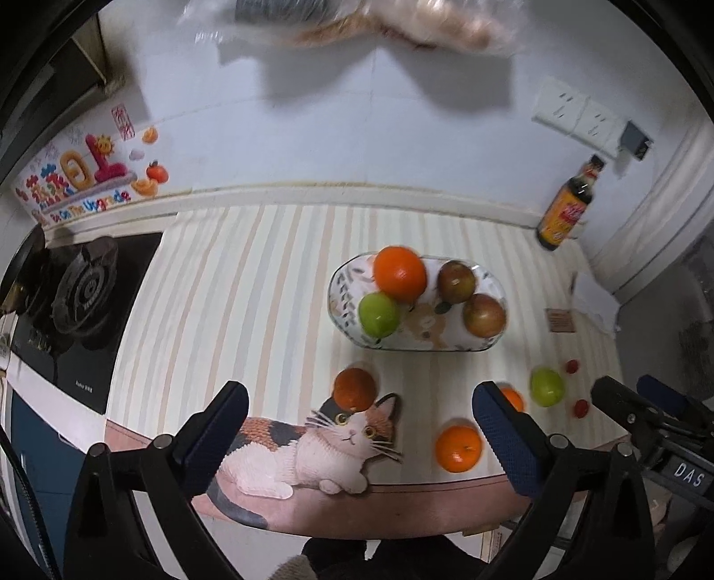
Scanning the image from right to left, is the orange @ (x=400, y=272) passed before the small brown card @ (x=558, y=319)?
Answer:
No
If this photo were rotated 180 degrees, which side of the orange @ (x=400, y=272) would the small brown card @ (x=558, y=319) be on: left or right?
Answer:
Left
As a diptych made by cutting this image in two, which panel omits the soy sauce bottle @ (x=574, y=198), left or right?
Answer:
Left
